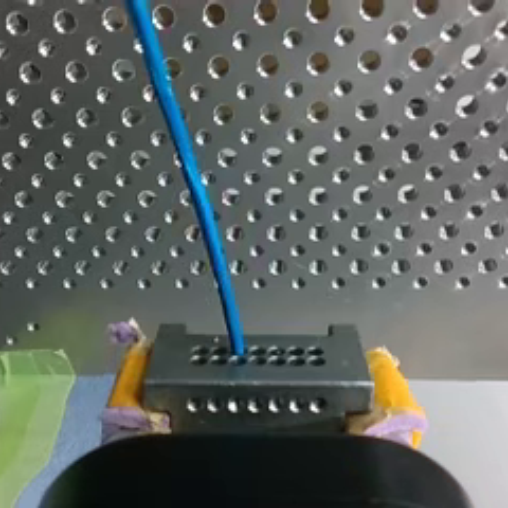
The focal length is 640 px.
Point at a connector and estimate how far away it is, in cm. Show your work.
Pixel: (255, 367)
Edges: (145, 377), (371, 380)
Apparent size = √((371 − 145)² + (380 − 377)²) = 226 px
Actual size ≈ 4.5 cm
Distance from the camera = focal length × actual size / apparent size = 640 × 4.5 / 226 = 12.7 cm
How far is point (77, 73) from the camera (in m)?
0.270
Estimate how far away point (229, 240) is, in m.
0.309
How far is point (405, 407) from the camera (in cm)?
12.7
